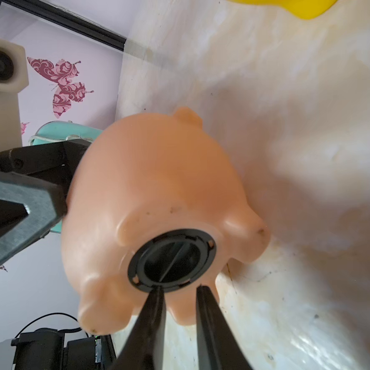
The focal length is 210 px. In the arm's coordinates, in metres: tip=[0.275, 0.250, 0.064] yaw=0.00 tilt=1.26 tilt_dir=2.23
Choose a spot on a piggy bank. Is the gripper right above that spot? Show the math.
Piggy bank: at (156, 195)
Going straight down, the gripper lands at: (268, 296)
Gap right in the picture ≈ 0.021 m (as if seen from straight overhead; perspective puts the point's pixel left of the landing spot)
Gap up in the picture ≈ 0.037 m
Picture right, in the arm's axes = (cos(yaw), sin(yaw)) = (cos(0.00), sin(0.00)) = (1.000, 0.000)
Picture up, in the arm's axes = (-sin(yaw), cos(yaw)) = (0.000, 1.000)
Move = gap right × picture right + gap up × picture up = 0.021 × (1.000, 0.000) + 0.037 × (0.000, 1.000) = (0.021, 0.037) m
New position = tip + move = (0.275, 0.250) + (0.021, 0.037) = (0.296, 0.287) m
Length of the move = √(0.021² + 0.037²) = 0.043 m
Lined up (within 0.02 m)? 0.043 ≥ 0.02, so no
